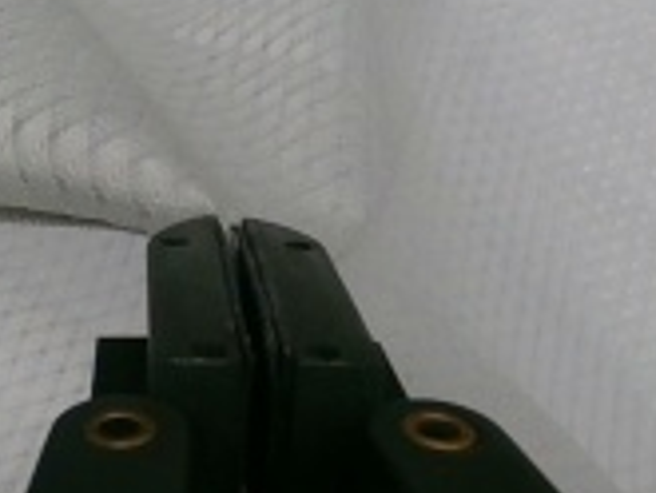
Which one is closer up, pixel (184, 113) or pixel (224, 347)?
pixel (224, 347)
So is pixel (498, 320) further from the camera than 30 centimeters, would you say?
no
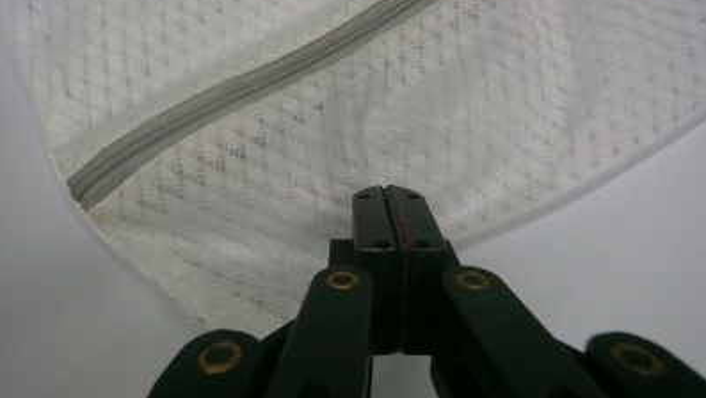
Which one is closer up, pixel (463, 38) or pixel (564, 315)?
pixel (564, 315)
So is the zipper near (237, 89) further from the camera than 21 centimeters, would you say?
no
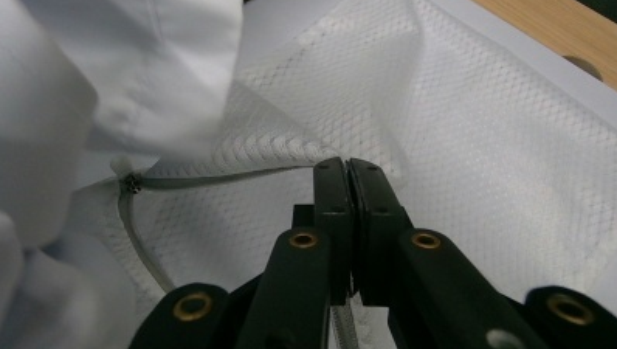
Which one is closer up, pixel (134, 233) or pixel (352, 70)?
pixel (134, 233)
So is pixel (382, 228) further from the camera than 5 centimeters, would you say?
yes
